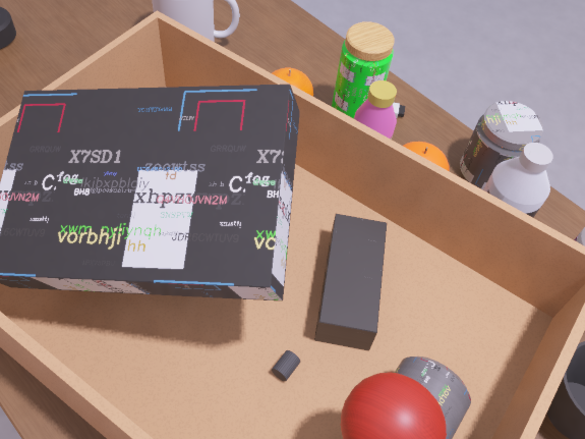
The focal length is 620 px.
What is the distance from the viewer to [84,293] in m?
0.676

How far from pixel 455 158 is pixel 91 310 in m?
0.500

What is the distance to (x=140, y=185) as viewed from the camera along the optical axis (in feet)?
1.842

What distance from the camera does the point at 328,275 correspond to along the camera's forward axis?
25.93 inches

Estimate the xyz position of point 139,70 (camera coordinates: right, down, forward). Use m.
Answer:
(-0.198, -0.193, 0.799)

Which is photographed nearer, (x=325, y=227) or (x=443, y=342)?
(x=443, y=342)

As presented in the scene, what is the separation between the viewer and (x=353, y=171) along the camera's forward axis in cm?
74.3

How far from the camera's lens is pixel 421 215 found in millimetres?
721

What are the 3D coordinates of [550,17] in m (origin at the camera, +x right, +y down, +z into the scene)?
(0.944, -0.736, 2.260)

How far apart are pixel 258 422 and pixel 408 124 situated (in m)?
0.459

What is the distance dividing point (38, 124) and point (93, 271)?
17.0 centimetres

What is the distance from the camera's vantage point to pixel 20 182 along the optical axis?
0.586m

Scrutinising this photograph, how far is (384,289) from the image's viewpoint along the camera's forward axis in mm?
708

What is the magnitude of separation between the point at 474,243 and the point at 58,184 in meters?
0.445

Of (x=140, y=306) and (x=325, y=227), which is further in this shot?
(x=325, y=227)

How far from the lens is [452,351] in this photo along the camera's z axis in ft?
2.201
